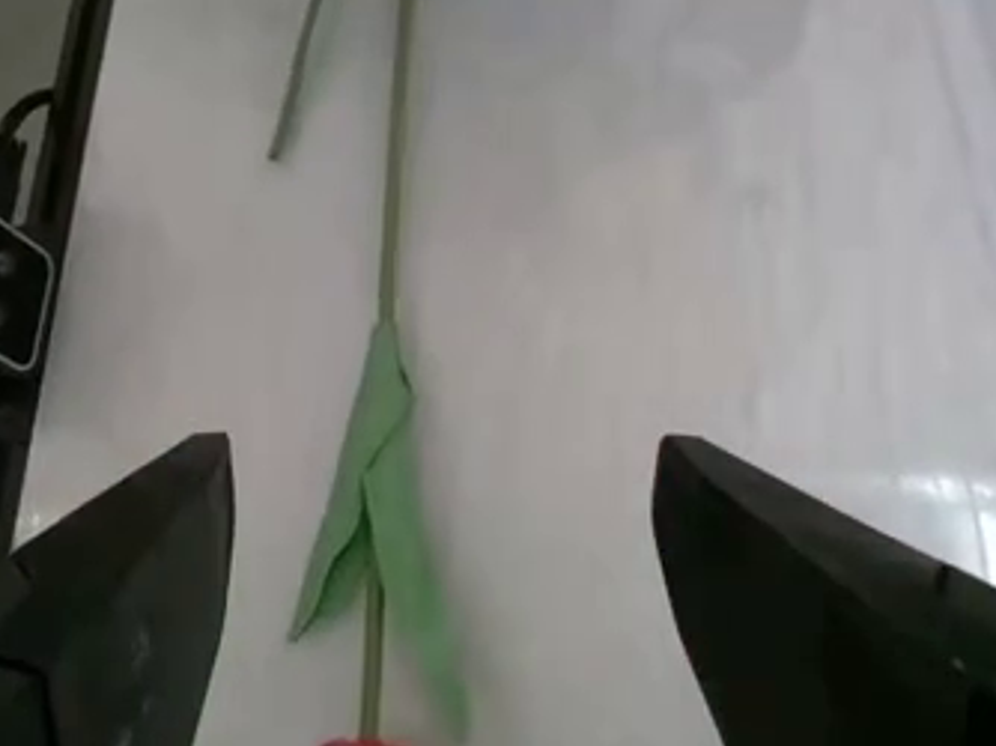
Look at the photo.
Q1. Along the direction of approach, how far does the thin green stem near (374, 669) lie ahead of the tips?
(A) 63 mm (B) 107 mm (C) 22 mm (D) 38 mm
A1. B

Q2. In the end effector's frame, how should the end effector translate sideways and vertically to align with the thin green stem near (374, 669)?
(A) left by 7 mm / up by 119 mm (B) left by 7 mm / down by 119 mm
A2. B

